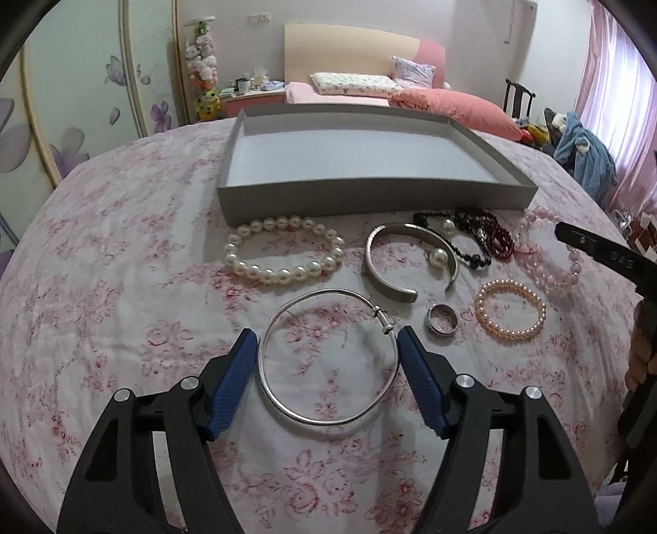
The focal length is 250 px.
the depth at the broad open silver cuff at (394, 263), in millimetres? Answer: Its depth is about 165 millimetres.
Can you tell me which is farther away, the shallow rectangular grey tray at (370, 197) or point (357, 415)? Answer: The shallow rectangular grey tray at (370, 197) is deeper.
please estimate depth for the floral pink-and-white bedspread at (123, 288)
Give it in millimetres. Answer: Maybe 137 millimetres.
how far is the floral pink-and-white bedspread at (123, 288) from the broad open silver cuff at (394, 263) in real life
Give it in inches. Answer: About 7.6 inches.
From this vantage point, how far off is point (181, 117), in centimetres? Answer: Around 157.5 centimetres.
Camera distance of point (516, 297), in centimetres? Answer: Depth: 15.2 centimetres.
